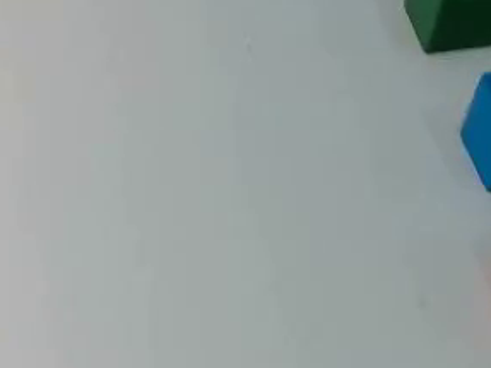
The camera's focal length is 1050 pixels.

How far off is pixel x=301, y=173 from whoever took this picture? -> About 24.4in
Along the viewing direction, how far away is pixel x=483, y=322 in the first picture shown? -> About 21.9in
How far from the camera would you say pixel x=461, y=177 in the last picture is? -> About 24.6in
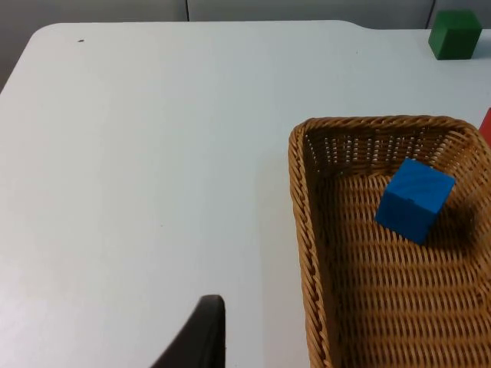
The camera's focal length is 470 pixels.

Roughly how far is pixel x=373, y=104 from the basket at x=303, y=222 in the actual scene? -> About 10.8in
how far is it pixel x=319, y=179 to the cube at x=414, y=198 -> About 4.6in
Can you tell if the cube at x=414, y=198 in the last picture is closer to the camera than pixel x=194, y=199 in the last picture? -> Yes
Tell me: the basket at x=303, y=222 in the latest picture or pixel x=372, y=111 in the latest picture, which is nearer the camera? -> The basket at x=303, y=222 in the latest picture
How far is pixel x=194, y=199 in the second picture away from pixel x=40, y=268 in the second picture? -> About 6.5in
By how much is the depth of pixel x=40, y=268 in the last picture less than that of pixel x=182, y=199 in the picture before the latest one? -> 5.5in
